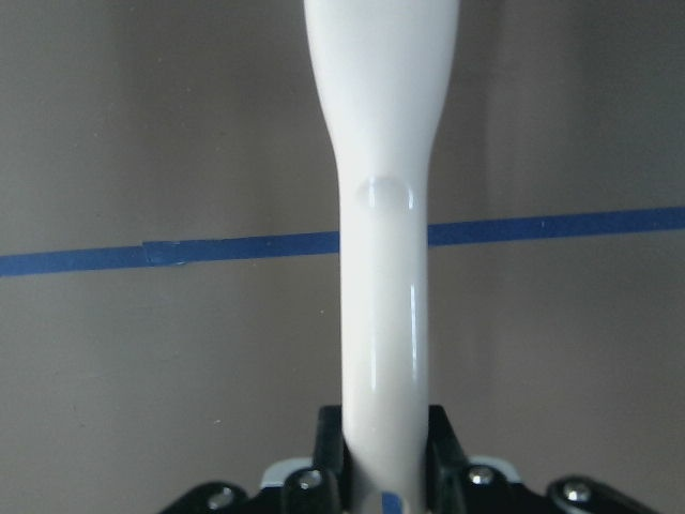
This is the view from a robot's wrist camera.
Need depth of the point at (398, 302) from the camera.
13.3 cm
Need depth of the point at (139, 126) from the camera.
20.0 cm
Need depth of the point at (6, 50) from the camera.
19.3 cm
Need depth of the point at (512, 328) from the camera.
22.5 cm
